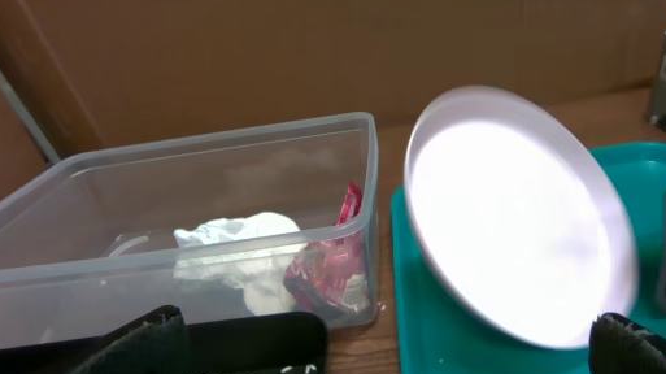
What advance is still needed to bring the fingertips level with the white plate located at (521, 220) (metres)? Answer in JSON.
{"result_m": 0.17}
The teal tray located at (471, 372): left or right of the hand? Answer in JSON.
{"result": "right"}
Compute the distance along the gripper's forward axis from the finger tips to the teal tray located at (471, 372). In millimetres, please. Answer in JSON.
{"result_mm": 112}
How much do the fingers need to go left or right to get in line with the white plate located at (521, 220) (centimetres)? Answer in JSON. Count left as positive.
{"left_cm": -9}
